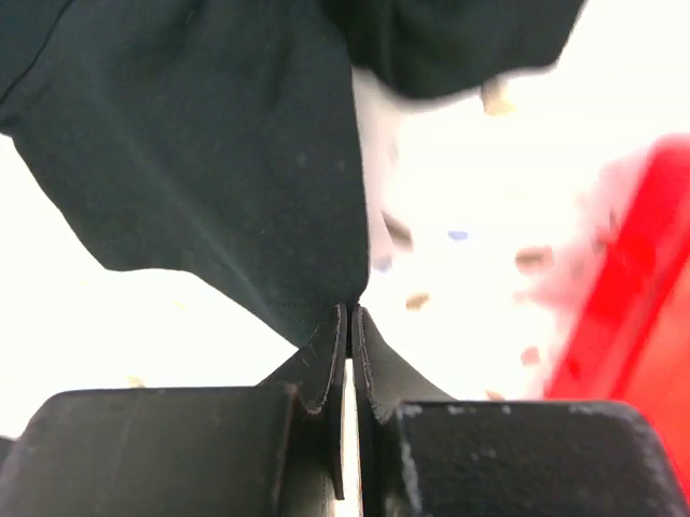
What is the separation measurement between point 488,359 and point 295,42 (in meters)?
0.173

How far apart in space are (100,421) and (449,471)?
0.027 meters

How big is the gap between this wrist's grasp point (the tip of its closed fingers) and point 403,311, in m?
0.072

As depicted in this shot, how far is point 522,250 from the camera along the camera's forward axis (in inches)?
7.65

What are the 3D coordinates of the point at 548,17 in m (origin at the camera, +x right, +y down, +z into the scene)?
(0.070, -0.089, 0.151)

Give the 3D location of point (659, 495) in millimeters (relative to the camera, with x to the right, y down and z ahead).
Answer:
(22, 16, 30)

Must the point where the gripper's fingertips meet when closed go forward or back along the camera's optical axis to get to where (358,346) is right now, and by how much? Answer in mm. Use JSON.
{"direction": "back", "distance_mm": 46}

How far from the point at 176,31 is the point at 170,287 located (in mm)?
128

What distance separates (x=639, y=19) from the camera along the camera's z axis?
0.155 m

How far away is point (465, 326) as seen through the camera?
0.700 feet

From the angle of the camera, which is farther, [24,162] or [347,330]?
[24,162]

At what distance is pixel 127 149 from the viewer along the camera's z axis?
0.199 meters

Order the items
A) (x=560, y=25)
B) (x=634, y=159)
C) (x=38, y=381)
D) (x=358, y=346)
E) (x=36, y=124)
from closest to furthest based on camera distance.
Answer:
(x=358, y=346)
(x=560, y=25)
(x=634, y=159)
(x=36, y=124)
(x=38, y=381)

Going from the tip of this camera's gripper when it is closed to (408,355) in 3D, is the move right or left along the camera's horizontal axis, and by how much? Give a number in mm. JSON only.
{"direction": "right", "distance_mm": 30}

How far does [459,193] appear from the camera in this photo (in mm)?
190

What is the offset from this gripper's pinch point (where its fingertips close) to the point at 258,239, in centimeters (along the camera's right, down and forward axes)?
(-4.3, -3.0, 5.0)

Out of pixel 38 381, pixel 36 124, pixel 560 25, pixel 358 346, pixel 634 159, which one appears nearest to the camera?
pixel 358 346

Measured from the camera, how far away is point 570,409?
3.3 cm

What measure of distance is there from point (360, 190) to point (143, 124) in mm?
102

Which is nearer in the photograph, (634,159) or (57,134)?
(634,159)

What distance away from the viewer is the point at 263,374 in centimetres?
24.6

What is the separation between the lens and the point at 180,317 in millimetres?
241

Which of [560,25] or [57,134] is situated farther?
[57,134]

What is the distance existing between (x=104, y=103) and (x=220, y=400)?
0.664ft

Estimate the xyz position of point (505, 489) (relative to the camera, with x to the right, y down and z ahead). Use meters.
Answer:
(0.011, 0.016, 0.030)

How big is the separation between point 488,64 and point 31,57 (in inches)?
7.84

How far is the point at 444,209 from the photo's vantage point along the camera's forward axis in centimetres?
19.3
